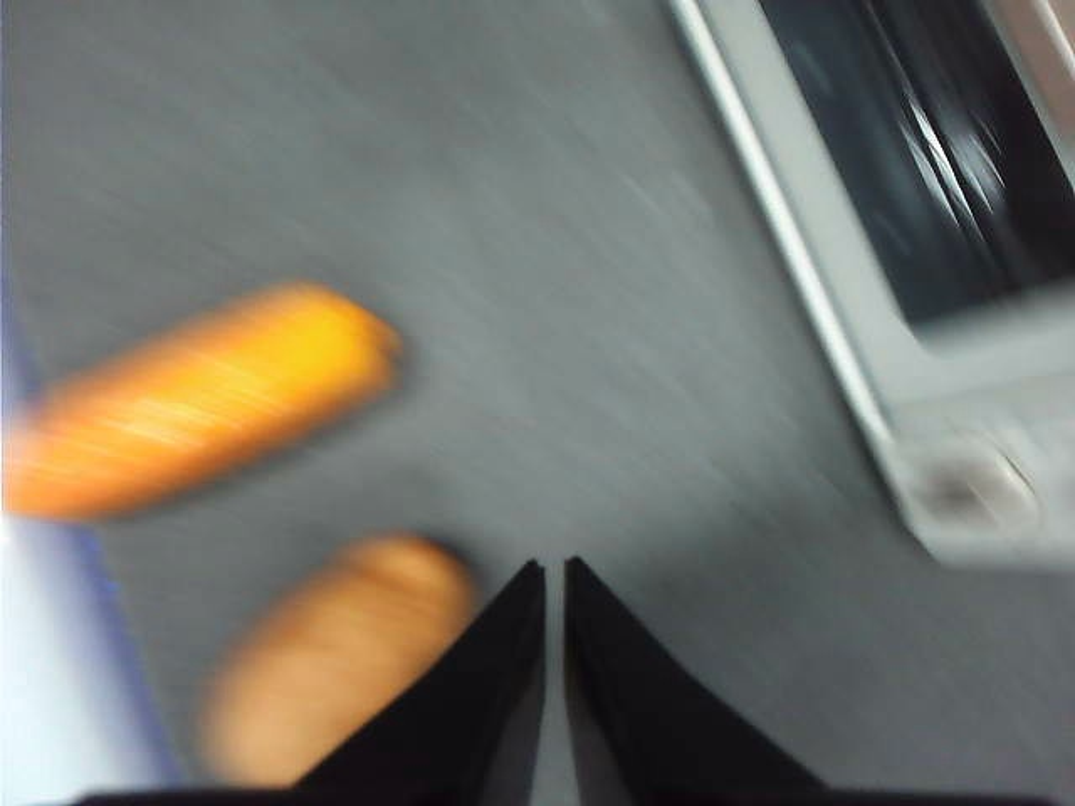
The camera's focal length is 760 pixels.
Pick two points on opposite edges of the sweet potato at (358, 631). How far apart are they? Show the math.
Actual size ≈ 11.4 cm
Edges: (208, 758), (451, 554)
Size in pixels = √((451 - 208)² + (758 - 554)²) = 317 px
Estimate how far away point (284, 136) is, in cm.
32.3
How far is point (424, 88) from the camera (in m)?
0.346
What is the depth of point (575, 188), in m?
0.359
